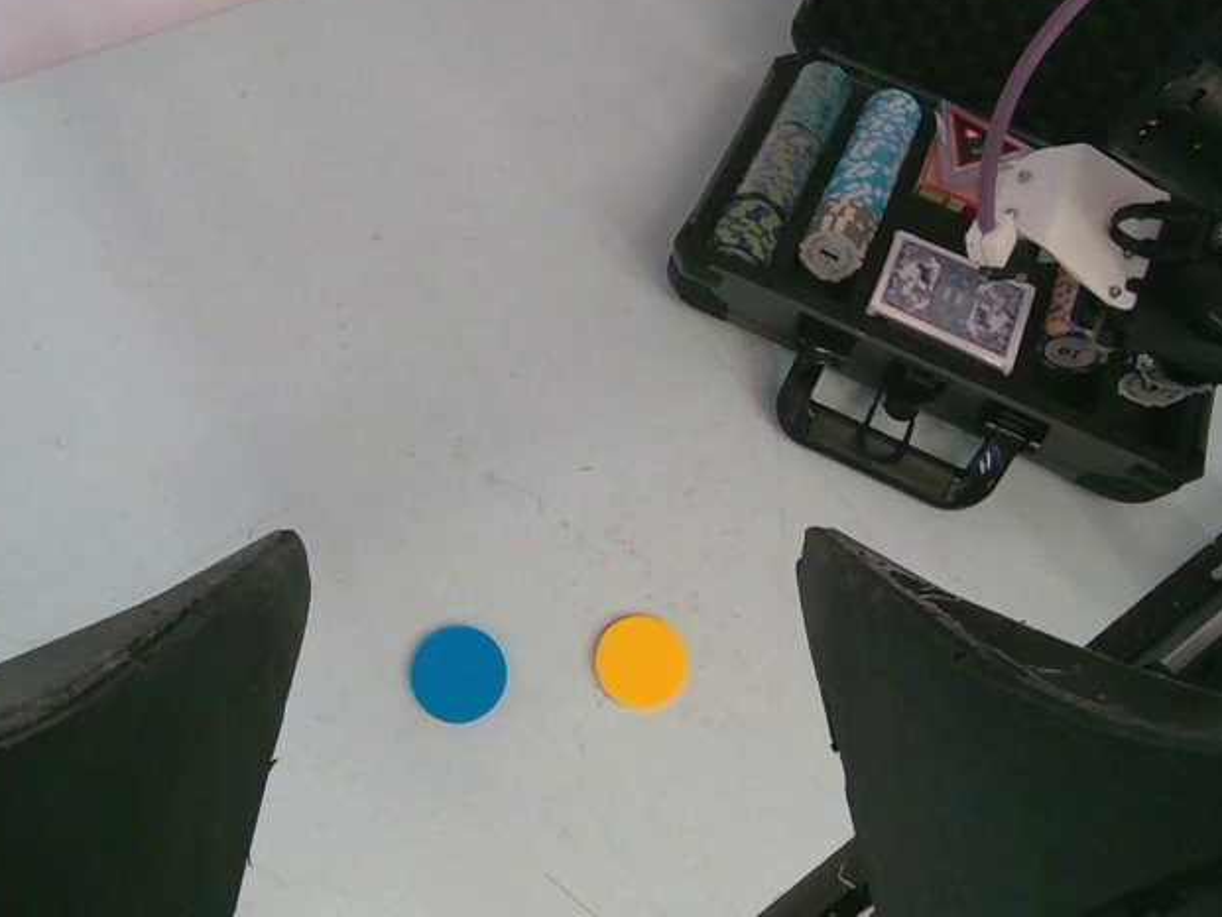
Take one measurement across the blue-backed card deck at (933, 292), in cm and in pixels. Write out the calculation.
True size ≈ 8.9 cm
Opposite edges: (883, 271), (1022, 331)
Apparent size = √((1022 - 883)² + (331 - 271)²) = 151 px
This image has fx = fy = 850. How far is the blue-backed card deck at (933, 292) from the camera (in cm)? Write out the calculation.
Distance = focal length × true size / apparent size = 850 × 8.9 / 151 = 50.1 cm
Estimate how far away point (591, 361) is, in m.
0.536
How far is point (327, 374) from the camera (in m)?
0.514
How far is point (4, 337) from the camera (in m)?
0.504
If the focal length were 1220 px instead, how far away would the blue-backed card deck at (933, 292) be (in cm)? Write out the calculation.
Distance = focal length × true size / apparent size = 1220 × 8.9 / 151 = 71.9 cm
